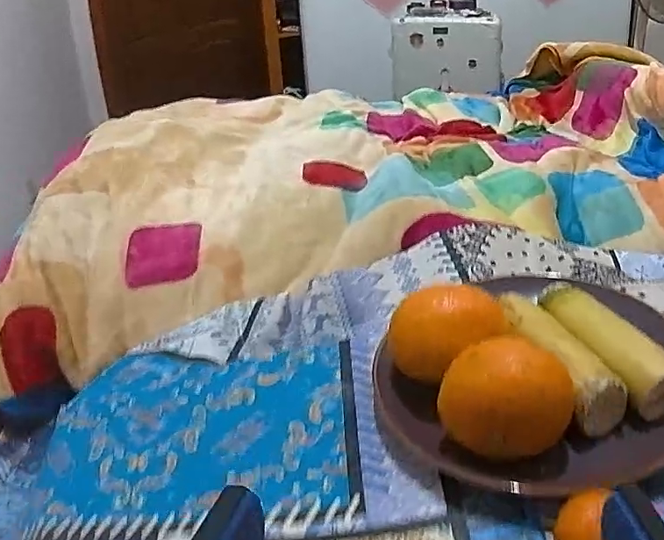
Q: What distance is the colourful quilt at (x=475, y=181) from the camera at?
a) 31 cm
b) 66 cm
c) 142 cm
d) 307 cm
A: b
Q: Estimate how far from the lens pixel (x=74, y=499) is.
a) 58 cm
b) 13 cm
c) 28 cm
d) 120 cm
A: c
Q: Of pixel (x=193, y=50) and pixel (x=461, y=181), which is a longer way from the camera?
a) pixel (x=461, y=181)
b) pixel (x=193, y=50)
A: b
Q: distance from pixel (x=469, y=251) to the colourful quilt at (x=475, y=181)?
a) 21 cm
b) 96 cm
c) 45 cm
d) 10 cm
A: a
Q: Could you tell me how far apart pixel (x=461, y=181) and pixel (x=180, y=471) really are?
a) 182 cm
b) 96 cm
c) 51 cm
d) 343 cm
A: c
